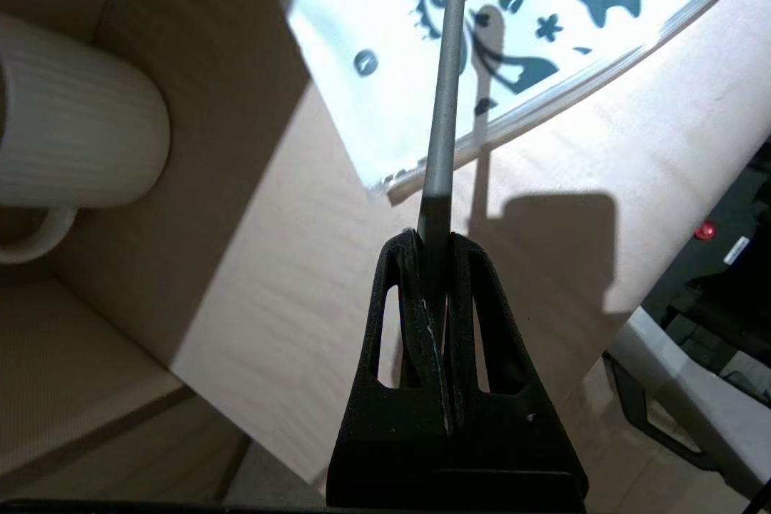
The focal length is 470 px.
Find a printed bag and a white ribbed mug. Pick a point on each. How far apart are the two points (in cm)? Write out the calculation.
Printed bag: pixel (392, 92), depth ~ 23.7 cm
White ribbed mug: pixel (56, 135), depth ~ 20.9 cm
Gap across the image ~ 15.5 cm
Depth gap = 23.7 - 20.9 = 2.8 cm
Straight-line distance = sqrt(gap across the image**2 + depth gap**2) = sqrt(15.5**2 + 2.8**2) = 15.8 cm
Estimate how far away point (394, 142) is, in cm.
23.9
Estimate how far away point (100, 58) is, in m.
0.241
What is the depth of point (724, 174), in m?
0.206
